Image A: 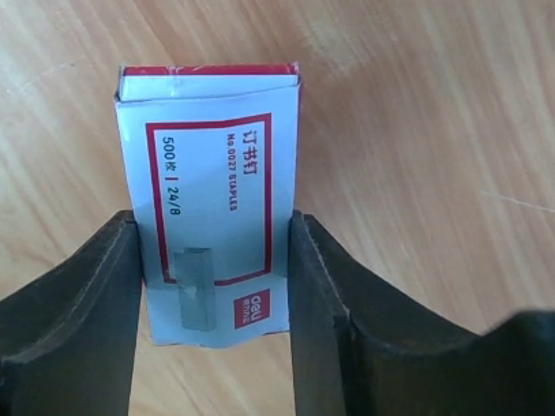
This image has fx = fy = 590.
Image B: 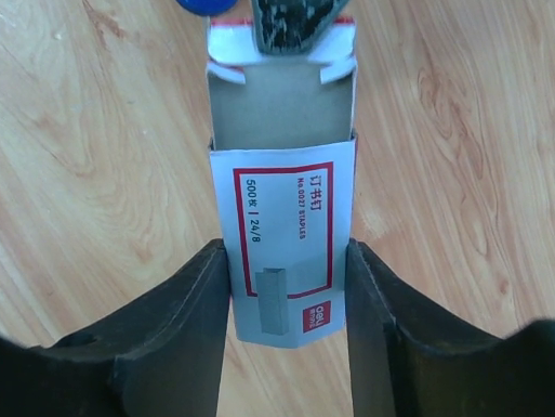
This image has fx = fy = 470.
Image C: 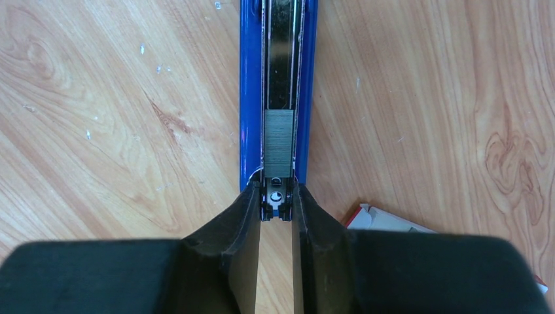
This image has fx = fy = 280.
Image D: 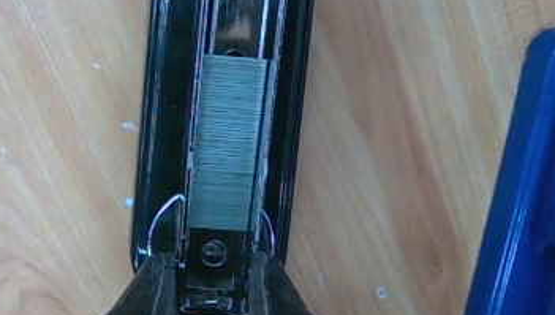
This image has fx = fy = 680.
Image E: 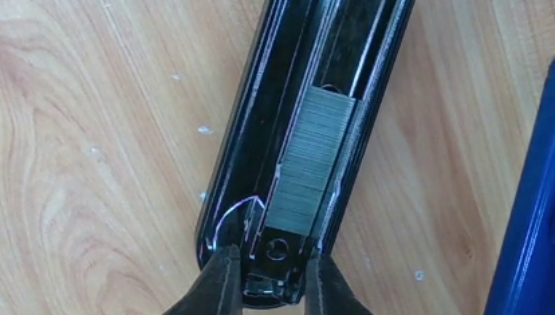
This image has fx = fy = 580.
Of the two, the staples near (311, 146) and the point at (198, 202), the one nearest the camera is the staples near (311, 146).
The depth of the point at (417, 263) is 16.7 cm.
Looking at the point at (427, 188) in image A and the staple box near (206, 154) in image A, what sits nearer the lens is the staple box near (206, 154) in image A.
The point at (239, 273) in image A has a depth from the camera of 14.0 cm.
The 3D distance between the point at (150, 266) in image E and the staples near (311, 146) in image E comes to 6.0 cm.
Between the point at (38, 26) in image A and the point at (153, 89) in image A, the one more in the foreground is the point at (153, 89) in image A.
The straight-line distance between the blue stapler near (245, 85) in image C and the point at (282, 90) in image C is 1.9 cm.
